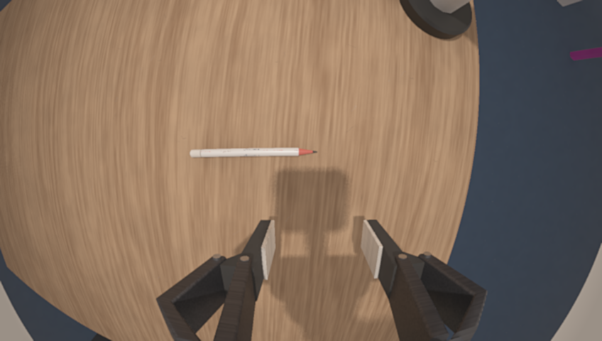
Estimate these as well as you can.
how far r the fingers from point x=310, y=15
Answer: 19.6 cm.
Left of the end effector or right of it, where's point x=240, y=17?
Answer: Left.
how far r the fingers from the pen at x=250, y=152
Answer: 9.4 cm.
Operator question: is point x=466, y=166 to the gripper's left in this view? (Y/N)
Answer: N.
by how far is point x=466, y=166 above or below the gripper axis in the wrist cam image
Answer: Up by 4.2 cm.
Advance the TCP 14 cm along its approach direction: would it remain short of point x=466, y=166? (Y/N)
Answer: N.
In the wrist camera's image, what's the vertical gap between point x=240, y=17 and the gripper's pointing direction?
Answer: Up by 18.9 cm.
